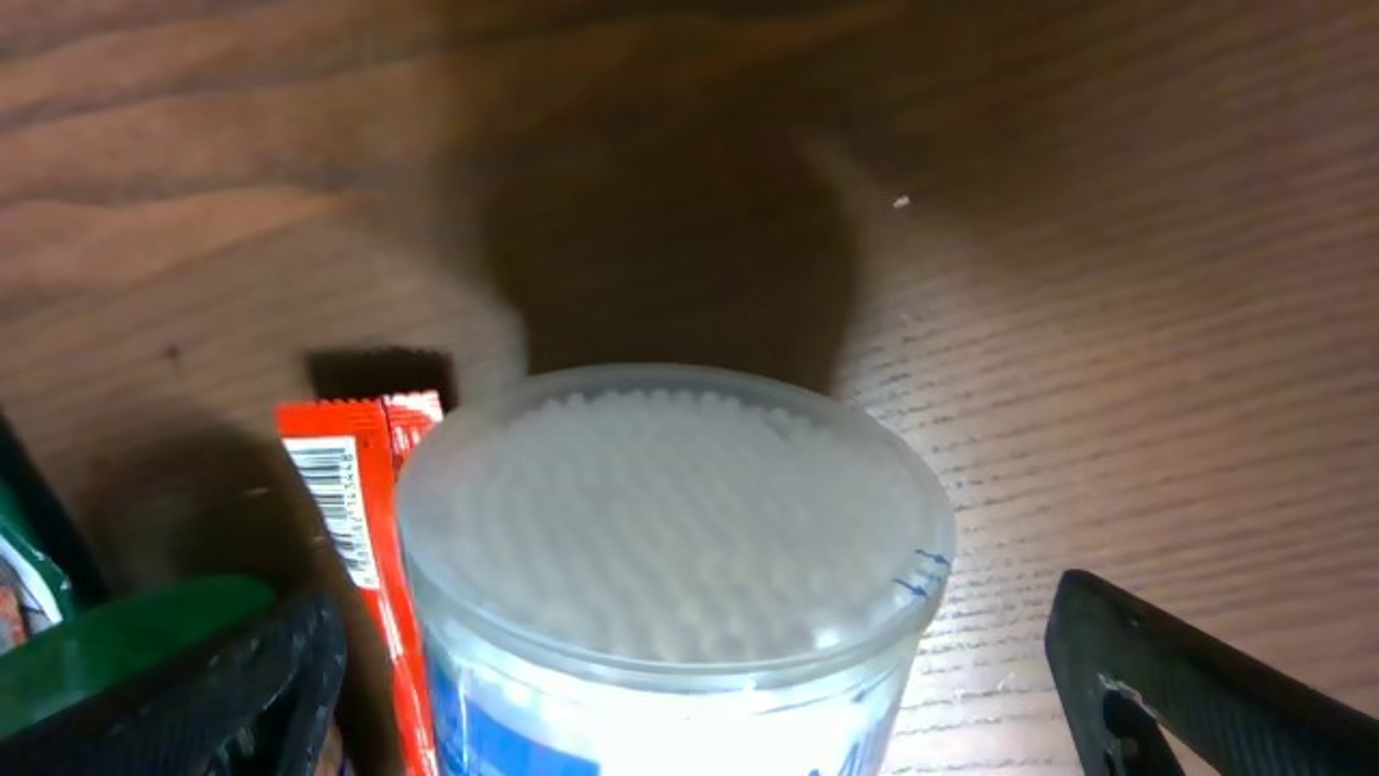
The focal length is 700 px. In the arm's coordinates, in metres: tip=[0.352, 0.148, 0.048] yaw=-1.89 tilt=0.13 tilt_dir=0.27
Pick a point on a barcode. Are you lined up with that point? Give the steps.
Barcode: pixel (324, 455)
Where the gripper would land: (681, 641)
Error right in the image ≈ -0.076 m
Error up in the image ≈ 0.004 m
Image right, in the arm's axes = (cos(yaw), sin(yaw)) = (cos(-1.89), sin(-1.89)) = (-0.314, -0.949)
Image up, in the arm's axes = (-sin(yaw), cos(yaw)) = (0.949, -0.314)
Move = error right × image right + error up × image up = -0.076 × (-0.314, -0.949) + 0.004 × (0.949, -0.314) = (0.028, 0.071) m
New position = tip + move = (0.352, 0.148) + (0.028, 0.071) = (0.380, 0.219) m
Distance to move = √(0.028² + 0.071²) = 0.076 m
Lined up (within 0.02 m)? 0.076 ≥ 0.02, so no
